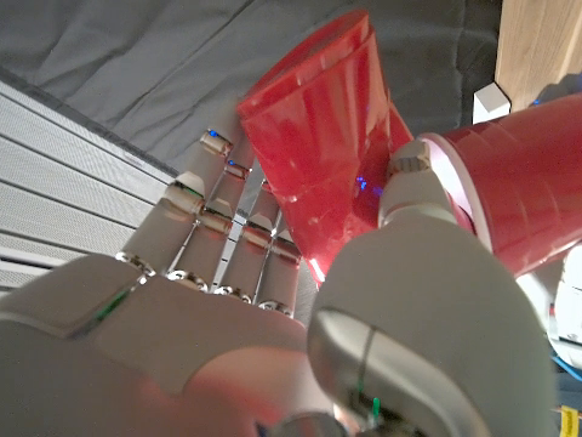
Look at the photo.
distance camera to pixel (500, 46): 0.644 m
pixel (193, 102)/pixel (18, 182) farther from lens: pixel (18, 182)
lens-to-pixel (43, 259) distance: 0.937 m
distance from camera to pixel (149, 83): 0.547 m
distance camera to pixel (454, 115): 0.861 m
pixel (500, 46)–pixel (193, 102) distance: 0.678 m
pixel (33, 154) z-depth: 0.876 m
